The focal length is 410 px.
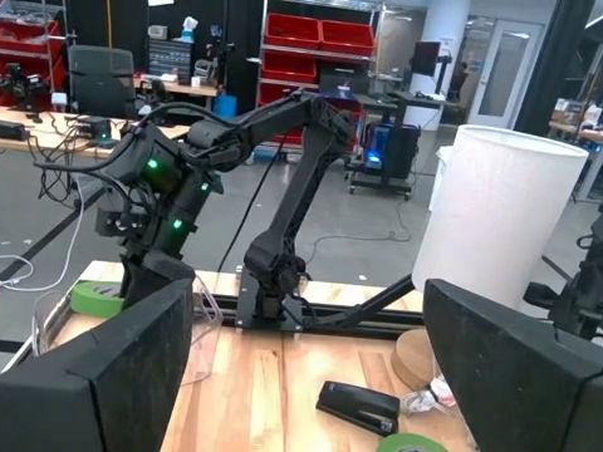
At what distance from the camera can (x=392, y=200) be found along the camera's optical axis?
4322mm

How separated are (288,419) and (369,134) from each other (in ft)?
13.473

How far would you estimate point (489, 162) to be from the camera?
0.514 metres

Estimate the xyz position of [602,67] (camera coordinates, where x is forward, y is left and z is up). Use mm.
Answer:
(4996, -3536, 1874)

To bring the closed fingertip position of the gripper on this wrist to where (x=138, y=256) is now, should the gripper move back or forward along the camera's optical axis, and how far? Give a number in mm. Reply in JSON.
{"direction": "forward", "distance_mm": 388}

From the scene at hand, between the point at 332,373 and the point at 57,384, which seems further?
the point at 332,373

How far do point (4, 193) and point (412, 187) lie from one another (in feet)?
12.817

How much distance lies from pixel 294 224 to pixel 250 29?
13.691 feet

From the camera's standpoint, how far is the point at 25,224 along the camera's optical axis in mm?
2682

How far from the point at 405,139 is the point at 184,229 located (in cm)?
399.4

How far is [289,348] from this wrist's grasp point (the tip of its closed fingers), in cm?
64.9

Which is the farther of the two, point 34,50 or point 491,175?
point 34,50

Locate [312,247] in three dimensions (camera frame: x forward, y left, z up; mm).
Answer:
(3070, -74, -165)

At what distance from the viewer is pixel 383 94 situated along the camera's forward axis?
4134mm

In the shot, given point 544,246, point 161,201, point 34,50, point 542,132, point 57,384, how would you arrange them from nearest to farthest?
point 57,384
point 161,201
point 544,246
point 542,132
point 34,50

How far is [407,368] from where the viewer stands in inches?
26.75

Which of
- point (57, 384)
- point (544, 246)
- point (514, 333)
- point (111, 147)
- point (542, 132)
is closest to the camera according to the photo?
point (57, 384)

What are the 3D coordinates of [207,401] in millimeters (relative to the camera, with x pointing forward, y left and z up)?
(594, 140, -261)

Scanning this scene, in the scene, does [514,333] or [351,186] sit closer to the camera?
[514,333]

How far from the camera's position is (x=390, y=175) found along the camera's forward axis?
441.5 cm

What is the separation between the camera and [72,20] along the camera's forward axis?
13.598 feet

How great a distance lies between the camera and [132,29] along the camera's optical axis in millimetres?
4286

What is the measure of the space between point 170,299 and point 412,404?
24.59 inches

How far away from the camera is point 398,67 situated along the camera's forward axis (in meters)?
4.600

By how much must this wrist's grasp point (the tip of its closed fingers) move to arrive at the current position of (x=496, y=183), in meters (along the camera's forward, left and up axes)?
(0.406, -0.237, 0.072)

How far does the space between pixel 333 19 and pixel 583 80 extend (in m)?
3.133

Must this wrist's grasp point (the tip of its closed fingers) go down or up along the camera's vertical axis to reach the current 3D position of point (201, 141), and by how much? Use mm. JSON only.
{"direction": "up", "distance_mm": 130}
